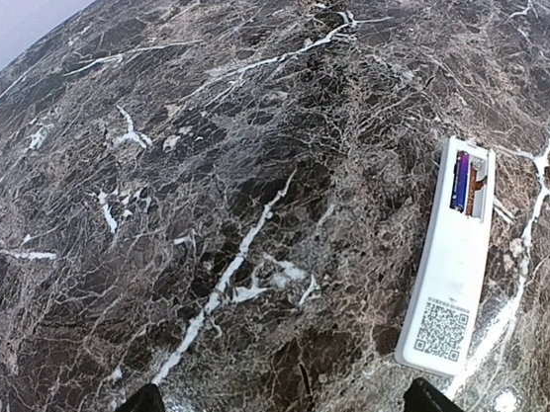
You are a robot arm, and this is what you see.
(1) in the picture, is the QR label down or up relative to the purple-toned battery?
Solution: down
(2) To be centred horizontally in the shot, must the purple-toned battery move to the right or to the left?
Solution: left
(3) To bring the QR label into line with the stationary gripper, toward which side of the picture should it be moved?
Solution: left
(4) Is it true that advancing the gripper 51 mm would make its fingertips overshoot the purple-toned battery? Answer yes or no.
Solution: No.
